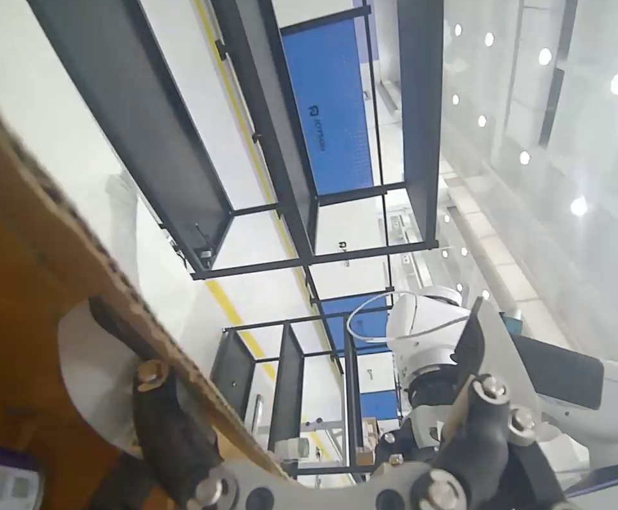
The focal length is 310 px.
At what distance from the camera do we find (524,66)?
14.682ft

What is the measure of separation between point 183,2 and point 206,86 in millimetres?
502

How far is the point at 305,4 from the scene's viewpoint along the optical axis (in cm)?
224.1

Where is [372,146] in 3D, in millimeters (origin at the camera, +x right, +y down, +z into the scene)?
(581, -986, 2852)

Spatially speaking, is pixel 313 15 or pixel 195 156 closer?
pixel 195 156

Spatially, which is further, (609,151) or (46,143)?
(609,151)

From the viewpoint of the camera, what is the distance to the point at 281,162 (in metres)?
0.681

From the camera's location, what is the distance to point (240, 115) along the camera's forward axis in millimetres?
2744

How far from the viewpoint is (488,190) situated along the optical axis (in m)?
5.294

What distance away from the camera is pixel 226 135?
265.4 cm

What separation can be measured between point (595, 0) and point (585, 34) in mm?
370

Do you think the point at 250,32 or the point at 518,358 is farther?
the point at 250,32

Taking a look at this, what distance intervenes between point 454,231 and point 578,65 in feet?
9.091

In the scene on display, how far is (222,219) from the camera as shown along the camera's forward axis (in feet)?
3.895

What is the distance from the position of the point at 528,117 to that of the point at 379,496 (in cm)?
606.6

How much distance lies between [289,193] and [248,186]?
2.399m

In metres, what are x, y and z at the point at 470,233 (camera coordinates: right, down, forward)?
(2.799, -0.382, 5.209)

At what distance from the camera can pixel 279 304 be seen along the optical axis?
3.055 meters

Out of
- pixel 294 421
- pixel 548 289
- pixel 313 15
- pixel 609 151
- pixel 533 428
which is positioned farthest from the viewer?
pixel 548 289

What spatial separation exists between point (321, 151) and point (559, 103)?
3.801m

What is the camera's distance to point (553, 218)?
4368 millimetres

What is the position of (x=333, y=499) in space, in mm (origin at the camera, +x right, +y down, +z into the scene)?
(5, 49, 55)

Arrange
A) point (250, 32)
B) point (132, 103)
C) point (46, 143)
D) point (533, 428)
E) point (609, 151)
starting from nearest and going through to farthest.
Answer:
point (533, 428), point (46, 143), point (250, 32), point (132, 103), point (609, 151)
